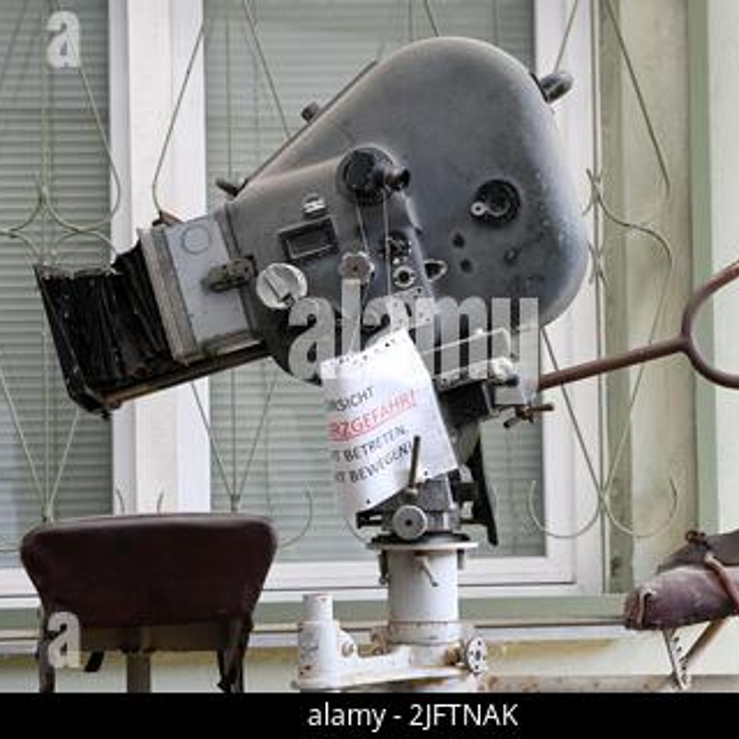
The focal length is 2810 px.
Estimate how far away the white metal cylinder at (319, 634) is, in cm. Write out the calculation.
Endpoints: (321, 592), (319, 687)
Real size ≈ 11.7 cm
Apparent size = √((321 - 319)² + (687 - 592)²) = 95 px
Distance = focal length · real size / apparent size = 2810 · 11.7 / 95 = 346.1 cm
